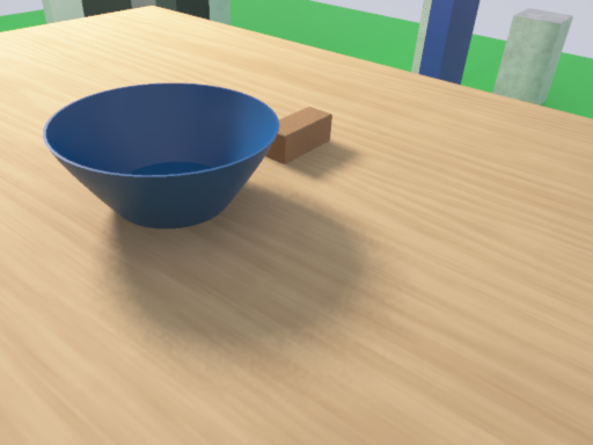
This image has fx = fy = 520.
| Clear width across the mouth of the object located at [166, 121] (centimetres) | 14.8 centimeters |
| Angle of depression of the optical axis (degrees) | 34 deg |
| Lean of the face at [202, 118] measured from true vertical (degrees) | 30 deg |
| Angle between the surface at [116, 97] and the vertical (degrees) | 23 deg |
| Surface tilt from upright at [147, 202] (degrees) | 30 deg |
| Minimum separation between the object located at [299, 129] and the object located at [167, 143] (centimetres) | 3.1 centimeters |
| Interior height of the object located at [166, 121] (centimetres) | 5.3 centimeters |
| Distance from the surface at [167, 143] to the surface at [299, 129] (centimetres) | 10.6 centimeters |
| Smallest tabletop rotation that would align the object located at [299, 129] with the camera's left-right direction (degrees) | 51 deg |
